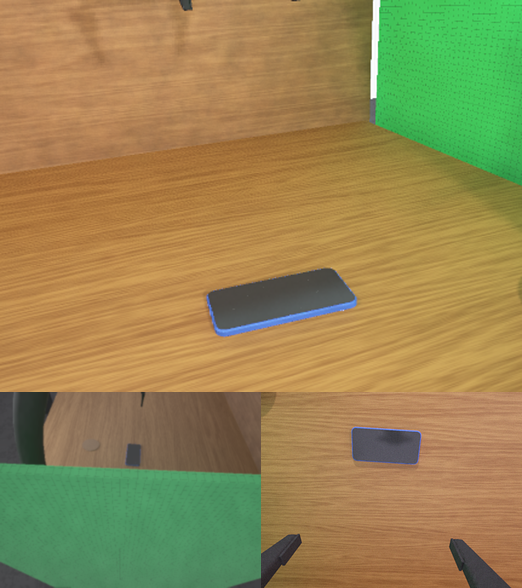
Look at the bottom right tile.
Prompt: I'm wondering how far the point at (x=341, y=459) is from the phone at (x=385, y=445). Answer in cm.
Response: 11.2 centimetres

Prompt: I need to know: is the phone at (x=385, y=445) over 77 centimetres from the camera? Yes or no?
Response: no

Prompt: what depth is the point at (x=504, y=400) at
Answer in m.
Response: 0.326 metres

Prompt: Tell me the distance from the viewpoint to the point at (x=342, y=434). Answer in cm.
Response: 36.2 centimetres

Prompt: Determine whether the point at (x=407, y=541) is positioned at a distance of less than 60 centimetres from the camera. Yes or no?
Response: yes

